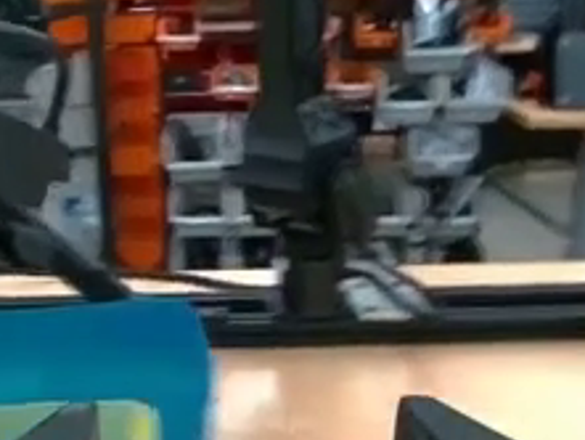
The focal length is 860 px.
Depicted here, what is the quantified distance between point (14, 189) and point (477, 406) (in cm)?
34.2

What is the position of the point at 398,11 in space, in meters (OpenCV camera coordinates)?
(0.241, -0.495, 2.159)

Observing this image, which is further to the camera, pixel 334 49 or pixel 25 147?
pixel 334 49

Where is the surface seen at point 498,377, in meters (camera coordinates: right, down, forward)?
(0.137, 0.108, 0.604)

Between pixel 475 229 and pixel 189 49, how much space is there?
90.1cm

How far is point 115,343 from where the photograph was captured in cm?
53.1

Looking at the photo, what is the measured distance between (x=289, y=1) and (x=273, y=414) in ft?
0.884

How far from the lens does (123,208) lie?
8.480ft

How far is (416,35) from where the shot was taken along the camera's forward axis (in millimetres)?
2141

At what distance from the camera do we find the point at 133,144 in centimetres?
253.3

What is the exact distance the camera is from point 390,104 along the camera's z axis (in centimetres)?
217.8

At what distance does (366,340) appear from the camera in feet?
2.136

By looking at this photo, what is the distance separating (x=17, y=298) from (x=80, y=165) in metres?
2.019

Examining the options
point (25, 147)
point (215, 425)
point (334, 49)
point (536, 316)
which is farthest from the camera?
point (334, 49)

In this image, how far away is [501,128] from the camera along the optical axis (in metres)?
2.277

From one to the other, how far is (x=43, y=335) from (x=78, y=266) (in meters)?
0.093

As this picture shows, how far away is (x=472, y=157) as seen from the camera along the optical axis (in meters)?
2.219

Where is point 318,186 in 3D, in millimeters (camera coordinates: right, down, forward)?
(16, -22, 611)

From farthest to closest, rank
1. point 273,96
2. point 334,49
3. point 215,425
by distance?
point 334,49
point 273,96
point 215,425

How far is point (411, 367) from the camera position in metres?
0.615

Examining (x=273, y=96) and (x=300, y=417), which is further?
(x=273, y=96)

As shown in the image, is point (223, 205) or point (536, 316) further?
point (223, 205)

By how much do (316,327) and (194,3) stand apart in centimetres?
178.8
